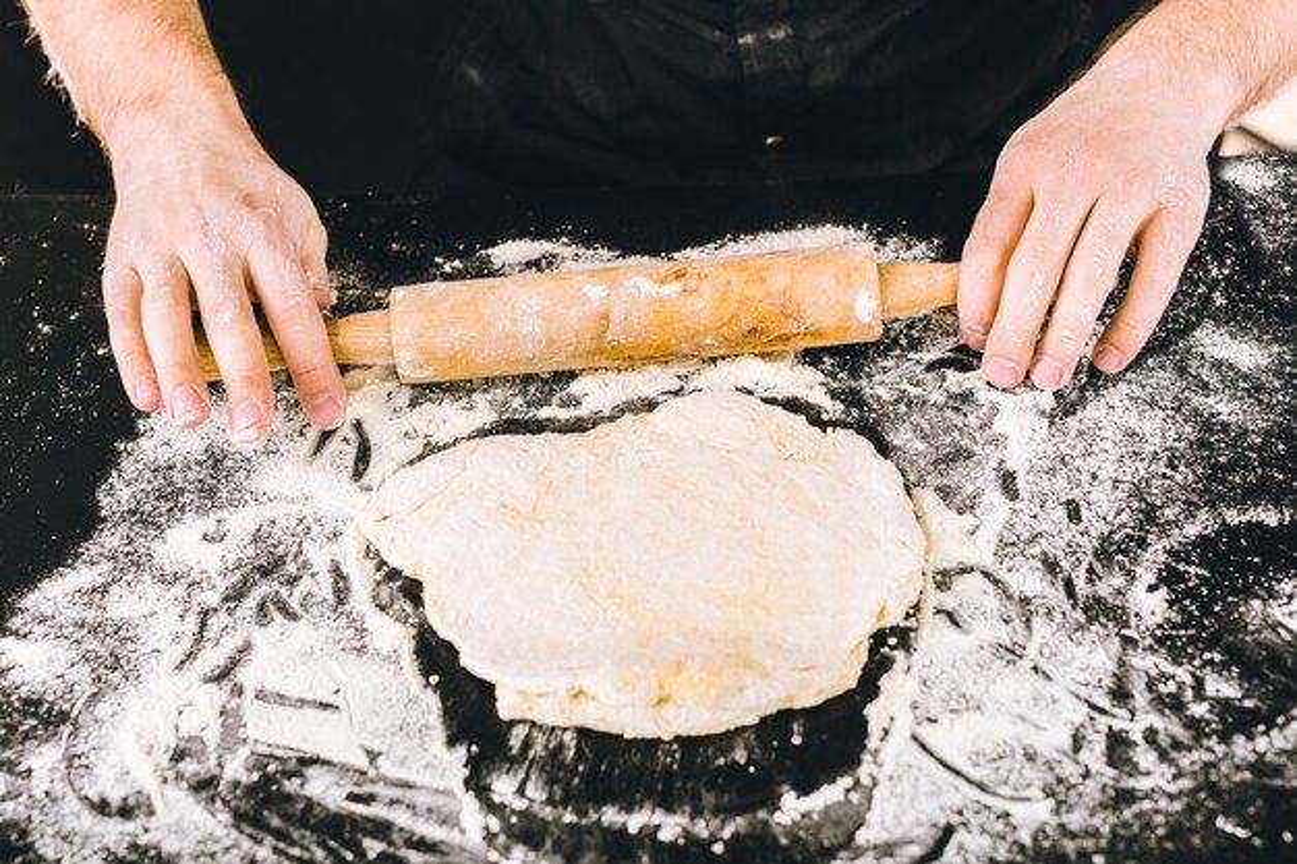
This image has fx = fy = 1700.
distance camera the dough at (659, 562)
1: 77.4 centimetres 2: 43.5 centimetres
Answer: 1
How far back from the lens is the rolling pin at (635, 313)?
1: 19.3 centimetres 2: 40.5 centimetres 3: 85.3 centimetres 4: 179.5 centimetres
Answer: 3
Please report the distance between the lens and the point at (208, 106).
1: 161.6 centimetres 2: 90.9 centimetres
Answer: 2
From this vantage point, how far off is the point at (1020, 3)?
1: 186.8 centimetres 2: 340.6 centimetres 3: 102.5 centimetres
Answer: 3
